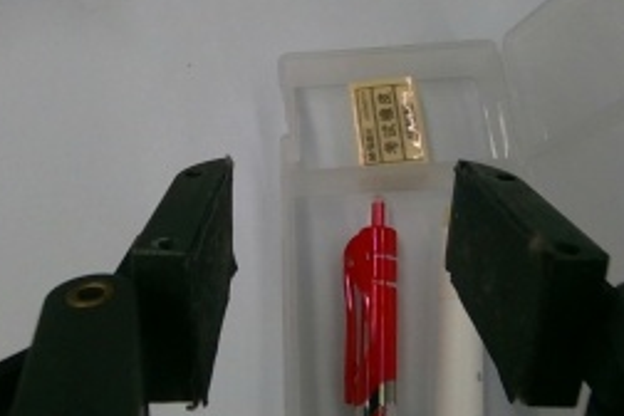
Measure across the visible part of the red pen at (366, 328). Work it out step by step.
True span ≈ 1.3 cm
Opposite edges: (347, 328), (394, 328)
Span in the image = 394 − 347 = 47 px
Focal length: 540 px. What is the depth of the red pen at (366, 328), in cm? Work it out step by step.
Distance from the camera = focal length × true span / span in the image = 540 × 1.3 / 47 = 14.9 cm
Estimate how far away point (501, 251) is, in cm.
8.0
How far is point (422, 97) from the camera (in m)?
0.186
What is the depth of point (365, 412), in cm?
14.4
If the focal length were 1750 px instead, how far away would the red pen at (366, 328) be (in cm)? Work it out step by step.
Distance from the camera = focal length × true span / span in the image = 1750 × 1.3 / 47 = 48.4 cm
